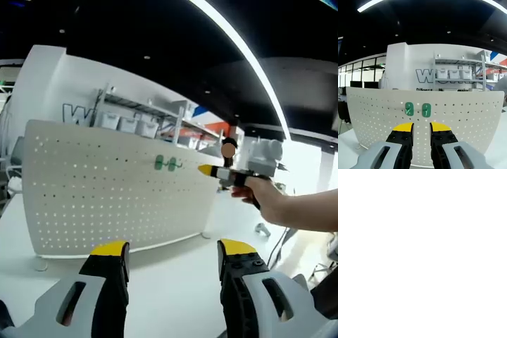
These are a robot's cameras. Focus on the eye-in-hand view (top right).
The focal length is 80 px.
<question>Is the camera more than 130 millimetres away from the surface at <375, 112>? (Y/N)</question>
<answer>Y.</answer>
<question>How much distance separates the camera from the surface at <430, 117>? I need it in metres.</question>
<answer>~0.234 metres.</answer>
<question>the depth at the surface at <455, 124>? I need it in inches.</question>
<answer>~8.8 inches.</answer>
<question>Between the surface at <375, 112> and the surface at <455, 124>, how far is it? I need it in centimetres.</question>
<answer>~28.7 centimetres.</answer>
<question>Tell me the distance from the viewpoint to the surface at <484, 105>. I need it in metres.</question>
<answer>~0.208 metres.</answer>
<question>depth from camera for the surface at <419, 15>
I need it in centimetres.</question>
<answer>~140.8 centimetres.</answer>
